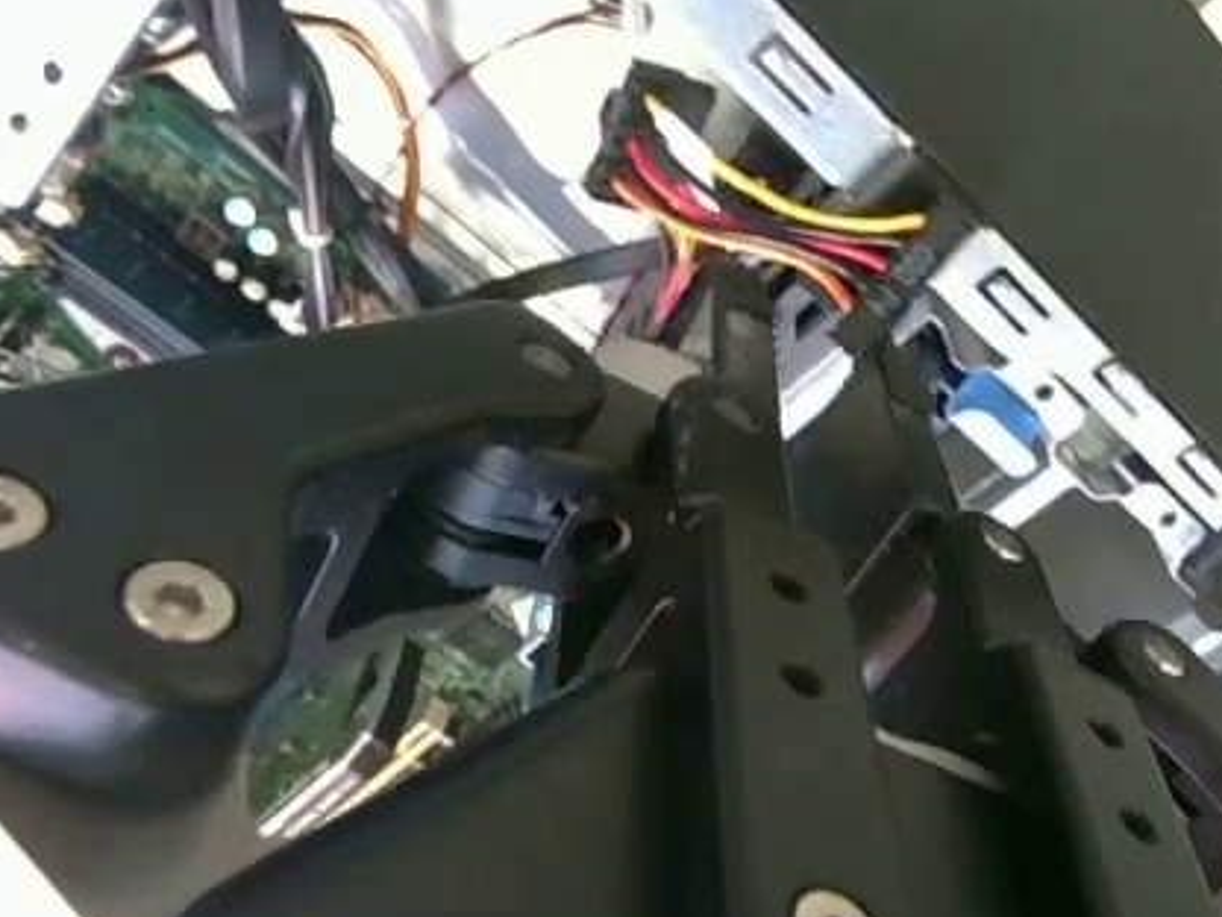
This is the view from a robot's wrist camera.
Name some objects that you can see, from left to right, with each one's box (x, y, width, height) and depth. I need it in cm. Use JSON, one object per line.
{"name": "green circuit board", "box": [82, 76, 285, 218], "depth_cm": 31.7}
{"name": "green circuit board", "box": [247, 597, 285, 220], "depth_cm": 41.4}

